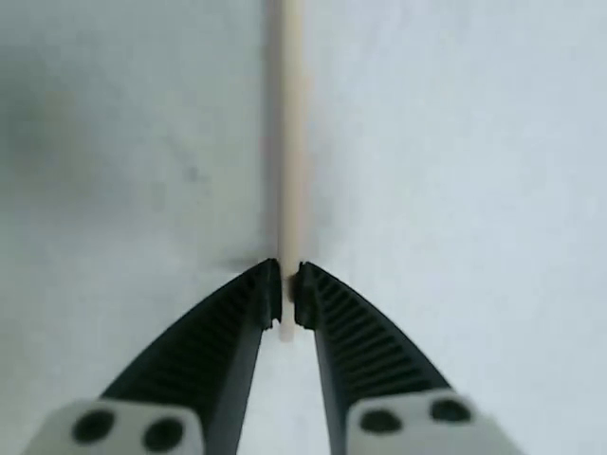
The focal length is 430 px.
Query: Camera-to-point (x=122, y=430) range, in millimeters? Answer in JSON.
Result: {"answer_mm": 73}
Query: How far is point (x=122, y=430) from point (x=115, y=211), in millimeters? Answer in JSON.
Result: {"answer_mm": 88}
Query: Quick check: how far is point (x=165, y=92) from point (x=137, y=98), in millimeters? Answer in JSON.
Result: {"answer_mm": 9}
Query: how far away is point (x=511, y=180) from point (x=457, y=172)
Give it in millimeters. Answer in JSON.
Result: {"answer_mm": 20}
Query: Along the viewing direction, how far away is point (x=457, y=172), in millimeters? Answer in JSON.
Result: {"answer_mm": 149}
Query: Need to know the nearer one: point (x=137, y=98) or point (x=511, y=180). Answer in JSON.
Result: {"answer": "point (x=137, y=98)"}
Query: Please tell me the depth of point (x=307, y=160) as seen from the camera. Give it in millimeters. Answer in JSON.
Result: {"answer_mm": 144}
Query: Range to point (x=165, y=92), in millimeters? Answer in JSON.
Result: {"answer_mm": 130}
